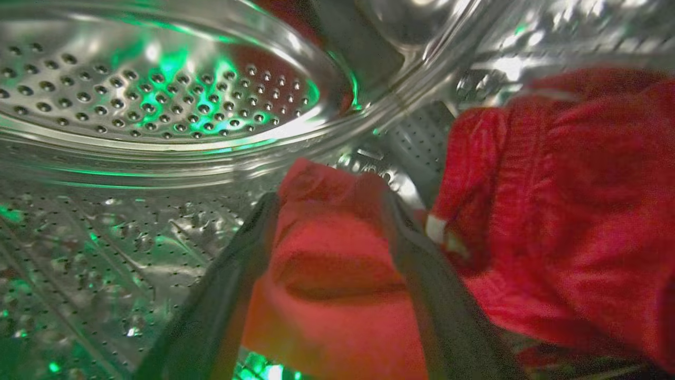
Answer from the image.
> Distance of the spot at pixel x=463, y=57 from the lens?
26.4 centimeters
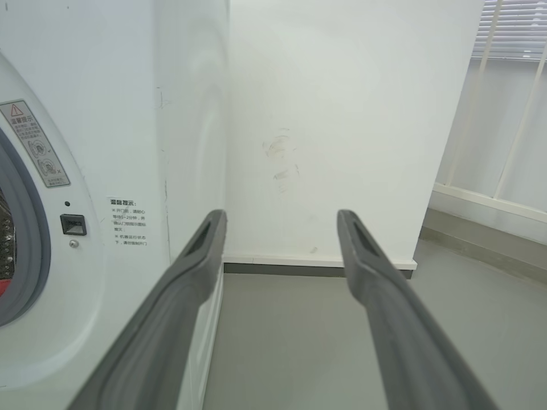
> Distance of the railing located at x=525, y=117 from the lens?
116.0 centimeters
